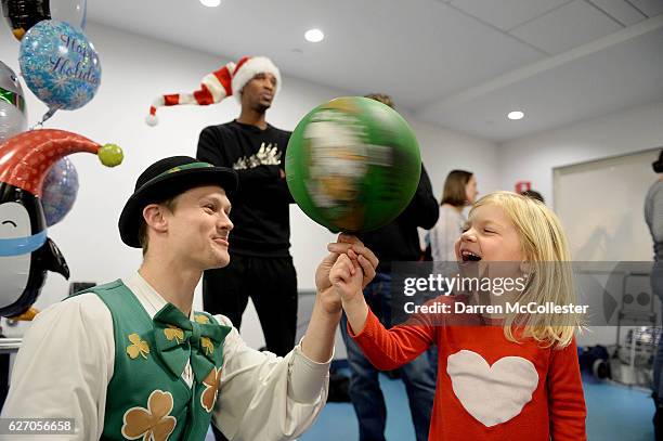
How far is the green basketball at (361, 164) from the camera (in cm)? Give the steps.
Opposite edges: (284, 164), (422, 164)
Actual size ~ 25.0 cm
Size in pixels = 422 - 284 = 138 px
Focal length ~ 480 px
Distance from the camera = focal length * actual size / size in pixels = 480 * 25.0 / 138 = 87.0 cm
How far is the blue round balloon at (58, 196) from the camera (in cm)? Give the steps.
Opposite edges: (69, 158), (49, 227)
Actual size ~ 28.1 cm
Size in pixels = sqrt((69 - 49)**2 + (227 - 158)**2) = 72 px
Distance from the camera = focal length * actual size / size in pixels = 480 * 28.1 / 72 = 187.3 cm
